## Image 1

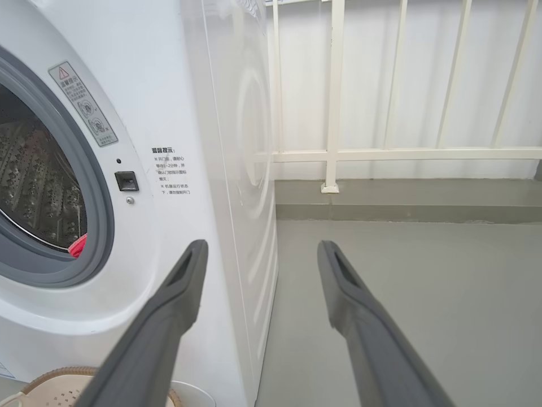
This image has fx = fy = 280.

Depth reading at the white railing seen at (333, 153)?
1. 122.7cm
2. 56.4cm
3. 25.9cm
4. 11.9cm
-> 1
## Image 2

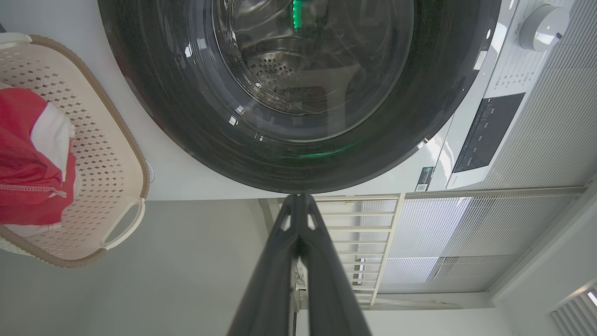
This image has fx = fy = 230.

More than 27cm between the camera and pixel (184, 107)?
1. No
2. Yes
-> 2
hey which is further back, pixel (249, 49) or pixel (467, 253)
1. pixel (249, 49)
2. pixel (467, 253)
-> 2
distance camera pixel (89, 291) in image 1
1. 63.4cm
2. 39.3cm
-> 2
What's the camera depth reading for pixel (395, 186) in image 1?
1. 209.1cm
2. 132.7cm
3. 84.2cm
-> 2
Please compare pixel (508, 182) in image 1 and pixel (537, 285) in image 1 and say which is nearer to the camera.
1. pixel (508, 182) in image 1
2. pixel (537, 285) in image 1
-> 2
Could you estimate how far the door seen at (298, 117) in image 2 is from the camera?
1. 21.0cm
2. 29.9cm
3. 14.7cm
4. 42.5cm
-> 4
